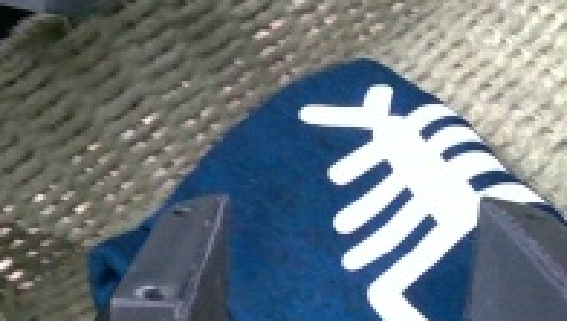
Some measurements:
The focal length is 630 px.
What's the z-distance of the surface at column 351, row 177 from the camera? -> 0.247 meters.
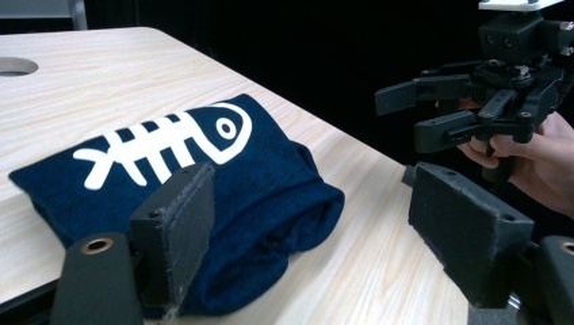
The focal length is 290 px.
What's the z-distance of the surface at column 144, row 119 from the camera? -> 0.318 meters.
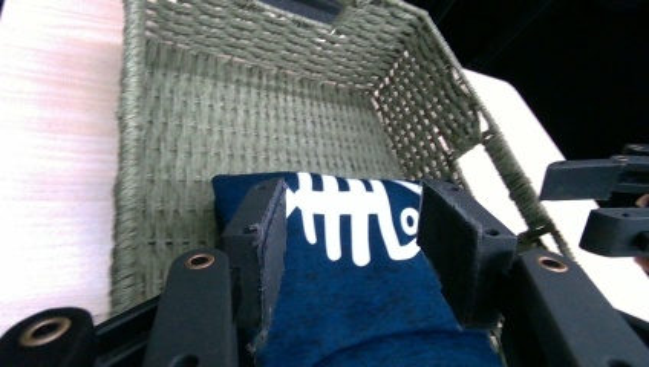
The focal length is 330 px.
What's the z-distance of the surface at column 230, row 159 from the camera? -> 0.271 meters.
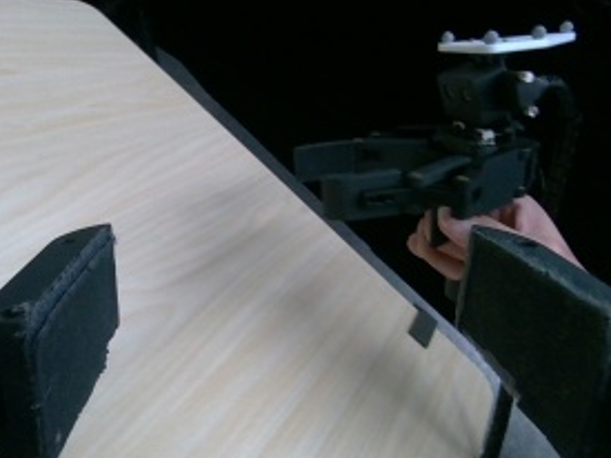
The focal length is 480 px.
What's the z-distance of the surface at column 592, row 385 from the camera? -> 0.072 meters.
